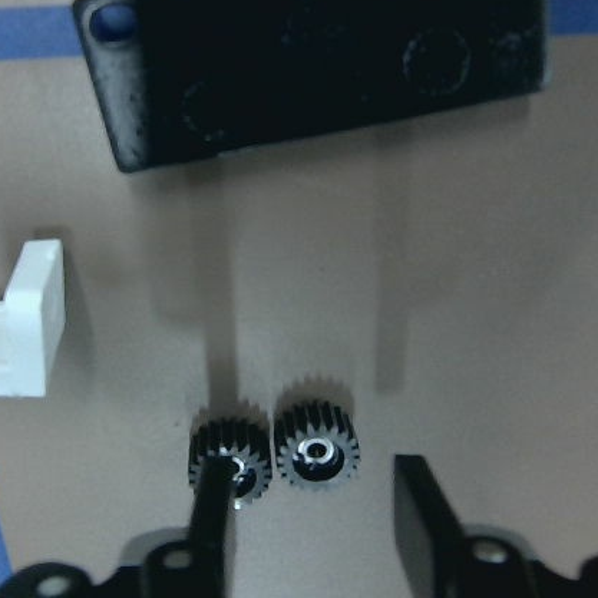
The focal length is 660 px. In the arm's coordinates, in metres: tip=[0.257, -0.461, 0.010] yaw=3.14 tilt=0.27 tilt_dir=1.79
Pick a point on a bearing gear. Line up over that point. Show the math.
Bearing gear: at (317, 448)
Where the gripper would land: (306, 456)
Gap right in the image ≈ 0.004 m
Gap up in the image ≈ 0.000 m
Image right, in the arm's axes = (cos(yaw), sin(yaw)) = (cos(3.14), sin(3.14)) = (-1.000, 0.002)
Image up, in the arm's axes = (-sin(yaw), cos(yaw)) = (-0.002, -1.000)
Move = gap right × image right + gap up × image up = 0.004 × (-1.000, 0.002) + 0.000 × (-0.002, -1.000) = (-0.004, 0.000) m
Target = tip + move = (0.257, -0.461) + (-0.004, 0.000) = (0.253, -0.461) m
Length of the move = √((-0.004)² + 0.000²) = 0.004 m
Lined up already (within 0.02 m)? 0.004 < 0.02, so yes
